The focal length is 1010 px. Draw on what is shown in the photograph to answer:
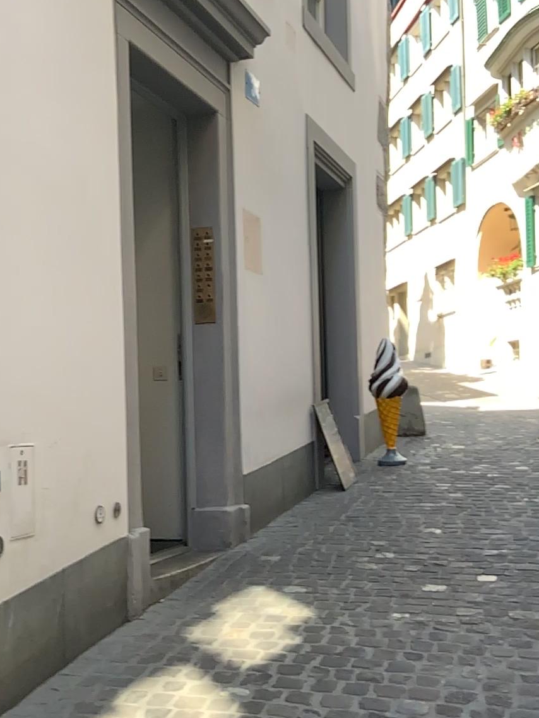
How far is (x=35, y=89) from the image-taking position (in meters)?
3.49

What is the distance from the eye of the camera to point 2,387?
10.5ft

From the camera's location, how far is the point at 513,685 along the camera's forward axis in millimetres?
3160

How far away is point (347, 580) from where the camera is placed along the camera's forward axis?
4424 mm

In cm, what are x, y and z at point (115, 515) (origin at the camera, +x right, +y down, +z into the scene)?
(-62, 63, 405)

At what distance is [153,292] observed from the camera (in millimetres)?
4932

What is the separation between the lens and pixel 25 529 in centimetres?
331

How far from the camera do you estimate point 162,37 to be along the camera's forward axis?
4.70 m

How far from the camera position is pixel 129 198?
14.3 ft

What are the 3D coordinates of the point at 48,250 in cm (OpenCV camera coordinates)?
(-77, -38, 353)

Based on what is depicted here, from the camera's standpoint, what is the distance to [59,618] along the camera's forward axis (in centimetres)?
350

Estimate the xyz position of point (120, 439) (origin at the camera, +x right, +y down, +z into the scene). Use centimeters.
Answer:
(-61, 33, 412)
